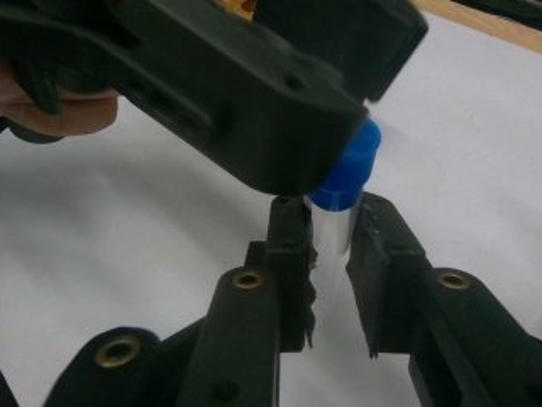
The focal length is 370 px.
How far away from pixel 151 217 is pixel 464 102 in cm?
27.9

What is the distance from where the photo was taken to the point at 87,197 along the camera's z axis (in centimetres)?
26.2

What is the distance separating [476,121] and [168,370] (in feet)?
1.052

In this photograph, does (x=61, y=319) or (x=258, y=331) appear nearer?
(x=258, y=331)

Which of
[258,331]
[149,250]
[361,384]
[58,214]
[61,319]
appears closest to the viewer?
[258,331]

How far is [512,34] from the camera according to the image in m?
0.428

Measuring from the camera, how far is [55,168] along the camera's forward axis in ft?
0.919

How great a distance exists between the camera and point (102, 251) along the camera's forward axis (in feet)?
0.768

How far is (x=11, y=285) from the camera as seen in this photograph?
221mm

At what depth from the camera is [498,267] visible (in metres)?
0.216

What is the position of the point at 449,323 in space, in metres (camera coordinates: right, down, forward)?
(0.029, 0.020, 0.058)

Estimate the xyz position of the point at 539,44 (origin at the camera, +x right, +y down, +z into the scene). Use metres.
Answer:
(0.316, -0.186, 0.411)

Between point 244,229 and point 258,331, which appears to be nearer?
point 258,331

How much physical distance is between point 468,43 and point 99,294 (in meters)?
0.414

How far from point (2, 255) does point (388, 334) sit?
0.808ft

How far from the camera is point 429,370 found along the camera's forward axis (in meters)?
0.069

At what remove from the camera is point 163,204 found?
0.256 m
